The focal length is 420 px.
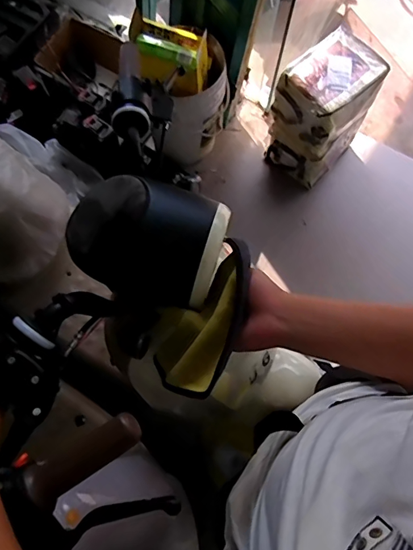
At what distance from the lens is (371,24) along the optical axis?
2.186m

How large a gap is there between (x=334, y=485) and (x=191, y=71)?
124.3 centimetres

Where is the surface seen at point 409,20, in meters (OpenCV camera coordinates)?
(1.032, -1.298, 2.186)

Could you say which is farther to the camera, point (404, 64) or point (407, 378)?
point (404, 64)

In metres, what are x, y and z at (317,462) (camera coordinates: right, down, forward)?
(0.097, 0.164, 0.366)

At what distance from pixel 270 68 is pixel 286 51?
0.335ft

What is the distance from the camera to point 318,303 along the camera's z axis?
1.543 feet

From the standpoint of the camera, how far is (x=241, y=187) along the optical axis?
181.2 centimetres

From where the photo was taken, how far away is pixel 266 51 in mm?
1903

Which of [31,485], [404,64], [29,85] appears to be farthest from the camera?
[404,64]

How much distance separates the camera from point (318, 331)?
1.518ft

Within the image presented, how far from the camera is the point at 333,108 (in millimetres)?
1360

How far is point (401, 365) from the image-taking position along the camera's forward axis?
1.413 feet

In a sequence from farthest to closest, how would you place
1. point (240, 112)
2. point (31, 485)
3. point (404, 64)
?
point (404, 64)
point (240, 112)
point (31, 485)

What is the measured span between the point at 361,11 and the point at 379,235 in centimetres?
122.2

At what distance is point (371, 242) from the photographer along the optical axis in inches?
72.92

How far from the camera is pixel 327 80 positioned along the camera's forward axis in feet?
4.535

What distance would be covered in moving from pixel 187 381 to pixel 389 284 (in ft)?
5.073

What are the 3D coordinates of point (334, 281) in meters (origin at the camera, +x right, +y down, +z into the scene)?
(0.546, 0.030, 1.809)

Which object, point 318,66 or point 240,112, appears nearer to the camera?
point 318,66

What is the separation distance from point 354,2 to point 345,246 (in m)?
1.337

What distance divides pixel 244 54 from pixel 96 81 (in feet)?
2.192

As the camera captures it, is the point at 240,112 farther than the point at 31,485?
Yes
